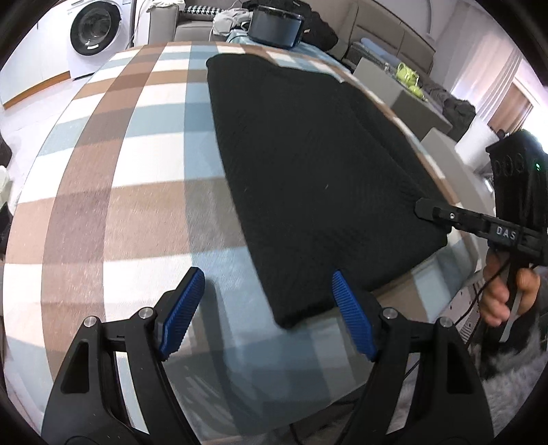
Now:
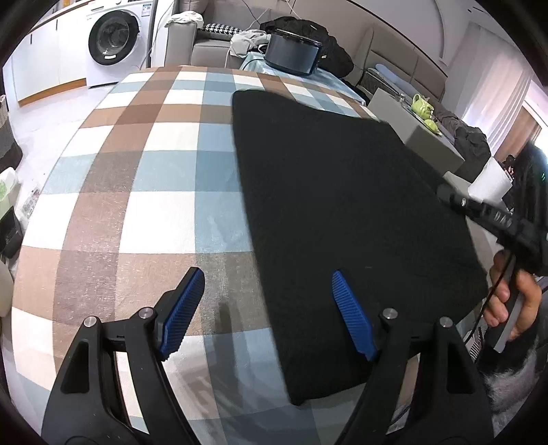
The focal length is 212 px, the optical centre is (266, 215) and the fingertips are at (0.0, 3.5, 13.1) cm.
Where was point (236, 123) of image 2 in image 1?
[213, 78]
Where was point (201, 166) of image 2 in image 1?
[188, 115]
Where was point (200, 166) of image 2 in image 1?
[187, 115]
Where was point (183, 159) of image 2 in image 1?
[171, 110]
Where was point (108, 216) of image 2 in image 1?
[102, 160]
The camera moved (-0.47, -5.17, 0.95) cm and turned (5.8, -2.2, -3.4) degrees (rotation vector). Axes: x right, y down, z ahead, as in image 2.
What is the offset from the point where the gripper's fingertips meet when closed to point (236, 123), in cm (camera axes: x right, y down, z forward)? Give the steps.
Same point in image 1: (213, 78)
Lens distortion: too large to triangulate
Estimated depth: about 31.3 cm
Right of the camera: about -4.9 cm
Down from the camera: about -14.8 cm
From the fingertips = (right, down, depth) - fingertips = (-4.9, -14.8, 31.3) - (0.0, 3.5, 13.1) = (-4.9, -18.3, 18.2) cm
Would the fingertips close on that exact spot? no
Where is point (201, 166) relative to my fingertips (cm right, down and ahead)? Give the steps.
Same point in image 1: (188, 115)
Lens distortion: too large to triangulate
Estimated depth: about 24.7 cm
Right of the camera: about -8.1 cm
Down from the camera: about -6.0 cm
From the fingertips = (right, down, depth) - fingertips = (-8.1, -6.0, 24.7) - (0.0, 3.5, 13.1) = (-8.1, -9.5, 11.6) cm
Would the fingertips close on that exact spot? no
